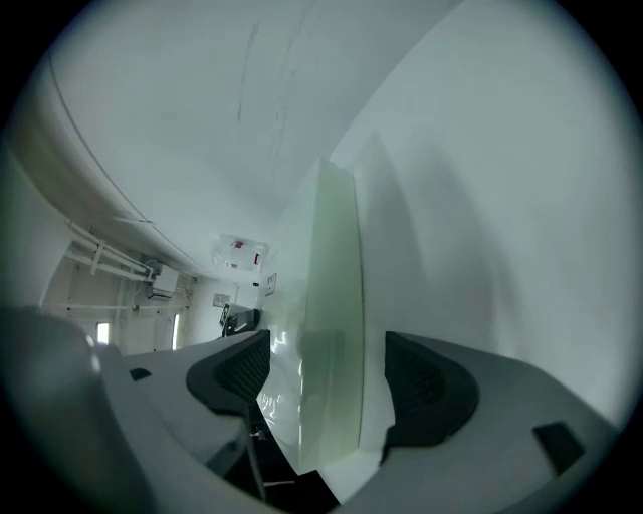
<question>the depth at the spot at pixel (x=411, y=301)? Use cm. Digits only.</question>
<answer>9.4</answer>
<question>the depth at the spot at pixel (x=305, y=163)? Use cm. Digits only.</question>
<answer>56.2</answer>
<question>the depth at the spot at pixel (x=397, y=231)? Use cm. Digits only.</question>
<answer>12.0</answer>
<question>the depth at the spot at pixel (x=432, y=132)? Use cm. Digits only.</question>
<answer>9.3</answer>
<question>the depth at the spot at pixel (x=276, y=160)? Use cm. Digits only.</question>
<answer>54.8</answer>
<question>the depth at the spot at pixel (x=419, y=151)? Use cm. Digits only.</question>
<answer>10.6</answer>
